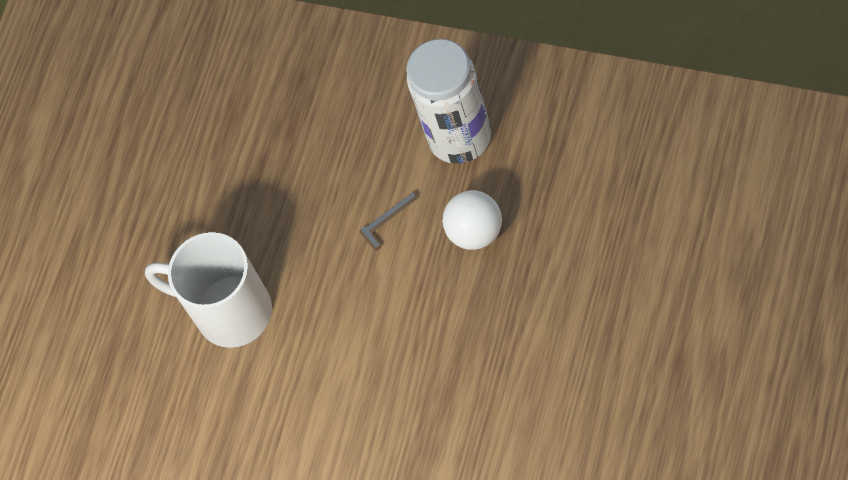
the jar located at (x=448, y=101) / the mug located at (x=212, y=281) distance = 0.3 m
camera depth of the jar = 2.0 m
